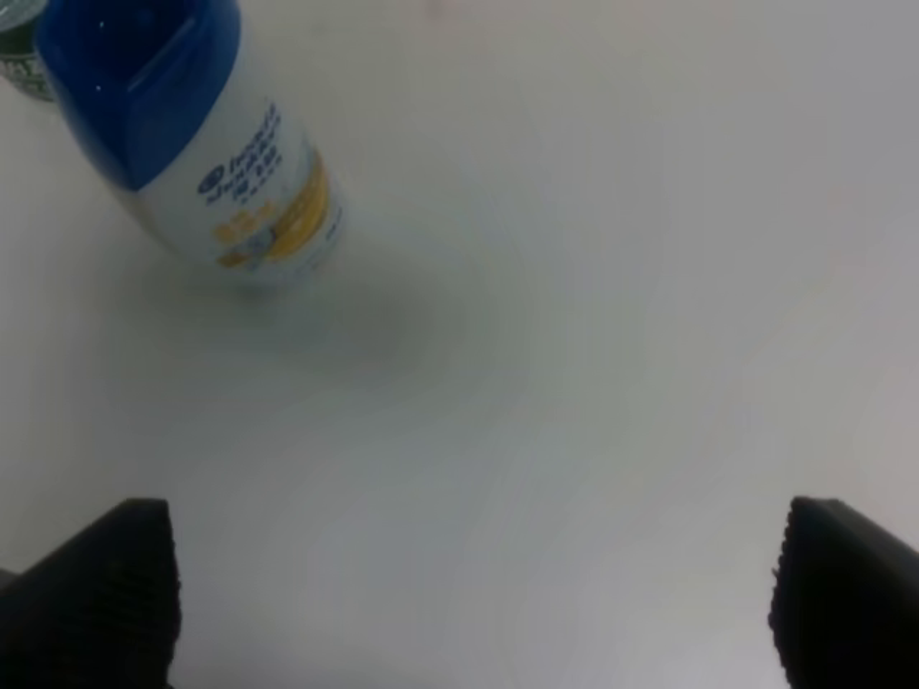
Find the distance between the bottle seen at column 174, row 108 and the camera.
(A) 7.7in
(B) 16.2in
(A)
how far left or right do the fingers have to go to be in line with the bottle seen at column 174, row 108
(A) 2.7in to the left
(B) 2.7in to the right
(A)
Am I supposed to move up or down in my camera frame to point at the bottle seen at column 174, row 108?
(A) up
(B) down
(A)
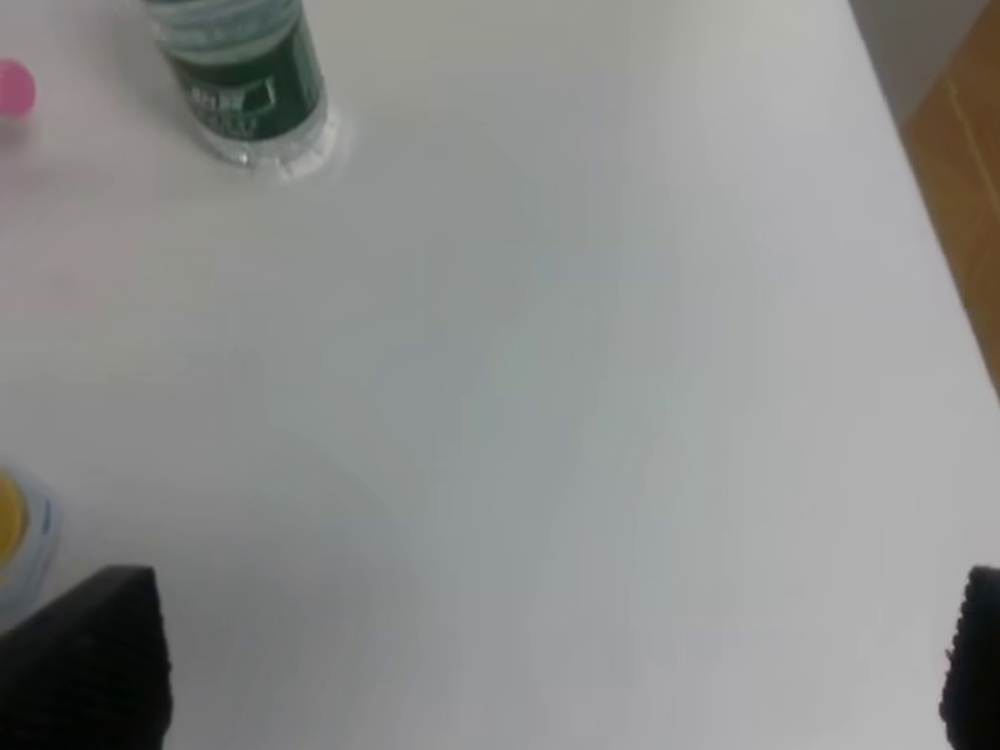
Find the distance between the bottle seen at column 237, row 44 and the camera.
(A) 15.4in
(B) 37.8in
(C) 24.2in
(A)
how far left or right do the fingers have to go to be in line with the bottle seen at column 237, row 44
(A) 4.6in to the left
(B) 4.6in to the right
(A)
Am I supposed to move up or down in my camera frame to point at the bottle seen at column 237, row 44?
(A) down
(B) up
(B)
